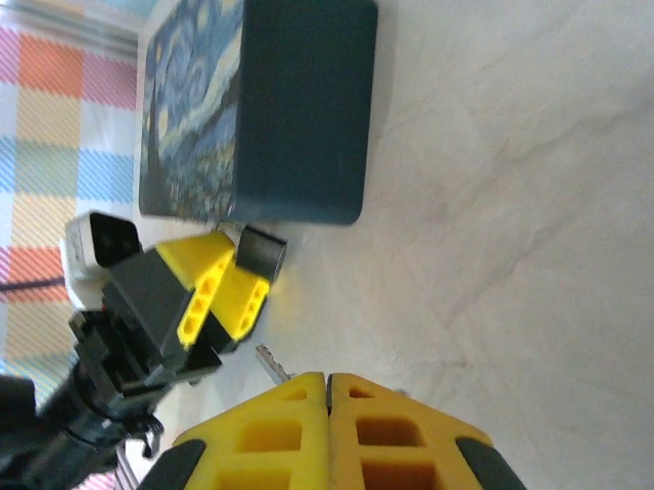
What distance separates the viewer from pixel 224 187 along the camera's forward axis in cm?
17.3

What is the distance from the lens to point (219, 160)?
0.18 meters

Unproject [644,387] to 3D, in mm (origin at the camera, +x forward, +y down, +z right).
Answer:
(114, 41, 93)

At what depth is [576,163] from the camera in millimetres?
130

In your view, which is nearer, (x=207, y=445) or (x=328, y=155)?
(x=207, y=445)

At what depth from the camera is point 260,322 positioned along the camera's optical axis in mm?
298

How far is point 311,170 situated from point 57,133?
0.68 m

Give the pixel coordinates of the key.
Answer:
[271, 360]

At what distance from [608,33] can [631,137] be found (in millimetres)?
35

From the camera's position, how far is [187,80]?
0.22 m

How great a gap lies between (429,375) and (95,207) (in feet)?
2.31

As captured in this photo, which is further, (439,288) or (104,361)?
(104,361)

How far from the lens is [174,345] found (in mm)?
211

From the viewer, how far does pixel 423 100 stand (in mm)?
182

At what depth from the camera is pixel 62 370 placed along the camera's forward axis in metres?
0.67

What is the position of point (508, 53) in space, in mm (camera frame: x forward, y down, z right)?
(151, -73, 70)

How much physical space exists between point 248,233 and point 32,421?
16.8 cm

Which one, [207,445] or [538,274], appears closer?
[207,445]
